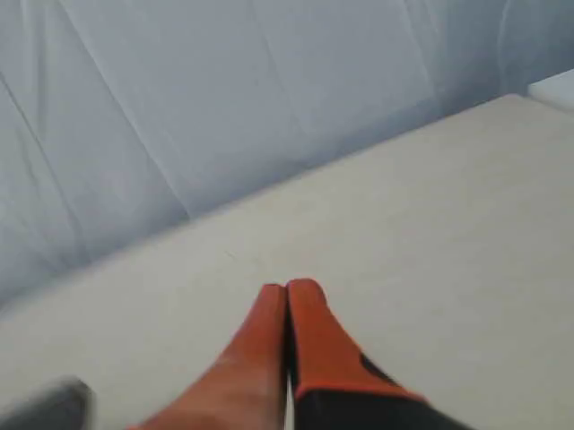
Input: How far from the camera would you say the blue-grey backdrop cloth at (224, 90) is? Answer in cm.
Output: 66.8 cm.
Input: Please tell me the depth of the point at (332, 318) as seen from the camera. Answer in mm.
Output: 96 mm.
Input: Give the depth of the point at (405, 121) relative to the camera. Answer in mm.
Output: 724 mm.
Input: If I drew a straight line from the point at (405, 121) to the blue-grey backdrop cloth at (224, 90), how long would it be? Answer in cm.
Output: 29.6 cm.
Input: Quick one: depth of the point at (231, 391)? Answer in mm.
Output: 70 mm.
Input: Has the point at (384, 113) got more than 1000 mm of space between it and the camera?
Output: No.
